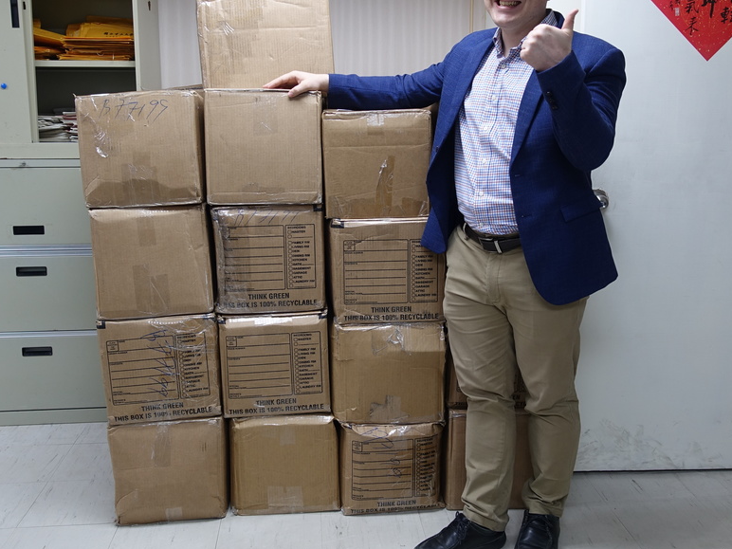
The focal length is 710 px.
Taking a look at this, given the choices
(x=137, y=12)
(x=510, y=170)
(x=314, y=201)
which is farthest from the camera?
(x=137, y=12)

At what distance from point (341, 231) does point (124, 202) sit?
1.92ft

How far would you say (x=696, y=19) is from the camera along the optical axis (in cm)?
204

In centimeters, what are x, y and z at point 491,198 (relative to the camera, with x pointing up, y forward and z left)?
(18, 171, -31)

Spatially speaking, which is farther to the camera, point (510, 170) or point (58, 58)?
point (58, 58)

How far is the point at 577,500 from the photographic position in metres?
2.18

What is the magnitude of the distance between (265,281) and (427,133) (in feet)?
1.98

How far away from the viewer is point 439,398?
2.05m

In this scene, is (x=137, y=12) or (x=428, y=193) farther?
(x=137, y=12)

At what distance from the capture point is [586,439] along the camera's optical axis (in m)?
2.30

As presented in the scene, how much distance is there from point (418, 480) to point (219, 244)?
2.92ft

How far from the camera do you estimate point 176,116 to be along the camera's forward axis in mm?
1869

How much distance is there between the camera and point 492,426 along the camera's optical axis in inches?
74.4

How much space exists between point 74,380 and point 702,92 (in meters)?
2.39

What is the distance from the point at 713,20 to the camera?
6.72 ft

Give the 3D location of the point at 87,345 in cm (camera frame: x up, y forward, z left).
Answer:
(-26, 269, 104)

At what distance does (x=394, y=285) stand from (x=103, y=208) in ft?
2.67

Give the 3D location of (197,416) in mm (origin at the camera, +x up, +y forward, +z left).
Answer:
(-398, 2030, 473)

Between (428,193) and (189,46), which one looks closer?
(428,193)

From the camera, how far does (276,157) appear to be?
191 centimetres

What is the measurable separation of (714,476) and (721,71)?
1.28 meters

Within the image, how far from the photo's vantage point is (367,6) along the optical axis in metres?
2.97

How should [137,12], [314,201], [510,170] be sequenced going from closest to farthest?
[510,170] < [314,201] < [137,12]
